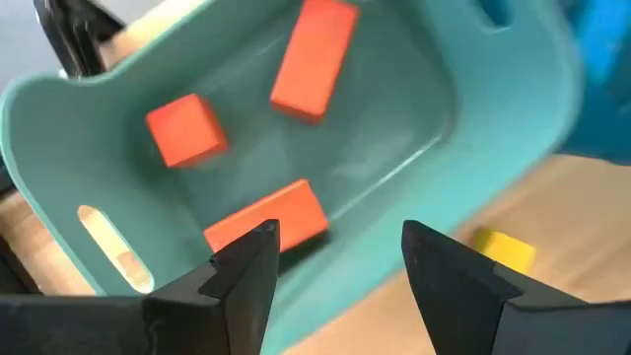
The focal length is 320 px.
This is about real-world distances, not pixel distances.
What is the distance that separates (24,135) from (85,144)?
2.8 cm

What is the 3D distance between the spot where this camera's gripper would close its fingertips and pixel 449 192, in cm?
6.5

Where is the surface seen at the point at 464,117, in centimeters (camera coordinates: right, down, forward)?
(8.7, -3.7, 18.8)

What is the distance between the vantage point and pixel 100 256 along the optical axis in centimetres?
12.9

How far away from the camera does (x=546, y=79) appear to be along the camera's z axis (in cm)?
13.1

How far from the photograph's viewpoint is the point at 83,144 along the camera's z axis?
0.490 feet

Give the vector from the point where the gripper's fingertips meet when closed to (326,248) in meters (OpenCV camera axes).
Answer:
(-0.005, 0.020, 0.073)

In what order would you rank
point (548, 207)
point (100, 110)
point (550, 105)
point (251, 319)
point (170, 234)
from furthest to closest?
point (548, 207) > point (170, 234) > point (100, 110) > point (550, 105) > point (251, 319)

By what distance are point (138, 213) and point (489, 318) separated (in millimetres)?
165

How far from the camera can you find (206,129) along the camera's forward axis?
17.0 centimetres

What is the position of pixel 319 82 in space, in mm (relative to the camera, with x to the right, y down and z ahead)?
(1, -51, 167)

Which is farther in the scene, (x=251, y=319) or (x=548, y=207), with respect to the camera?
(x=548, y=207)

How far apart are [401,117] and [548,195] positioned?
0.351 ft

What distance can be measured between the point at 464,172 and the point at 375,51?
0.093m

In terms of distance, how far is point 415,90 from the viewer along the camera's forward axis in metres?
0.197

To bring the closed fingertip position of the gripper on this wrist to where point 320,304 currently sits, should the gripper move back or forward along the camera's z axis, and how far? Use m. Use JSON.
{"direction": "forward", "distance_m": 0.025}

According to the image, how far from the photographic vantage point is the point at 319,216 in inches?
6.63

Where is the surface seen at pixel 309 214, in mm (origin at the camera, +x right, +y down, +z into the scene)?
(-5, 18, 168)

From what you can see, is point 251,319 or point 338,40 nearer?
point 251,319

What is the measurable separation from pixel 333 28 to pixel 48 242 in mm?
215

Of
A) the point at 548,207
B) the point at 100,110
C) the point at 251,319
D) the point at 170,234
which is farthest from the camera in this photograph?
the point at 548,207

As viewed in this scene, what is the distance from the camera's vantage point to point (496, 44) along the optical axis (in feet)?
0.486

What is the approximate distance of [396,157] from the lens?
19.8 cm

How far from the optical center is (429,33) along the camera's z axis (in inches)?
7.14

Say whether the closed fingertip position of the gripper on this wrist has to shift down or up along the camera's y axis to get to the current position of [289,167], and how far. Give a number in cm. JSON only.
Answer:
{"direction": "up", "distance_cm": 2.7}

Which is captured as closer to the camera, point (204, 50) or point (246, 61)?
point (204, 50)

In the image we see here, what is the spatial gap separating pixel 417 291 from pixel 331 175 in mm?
112
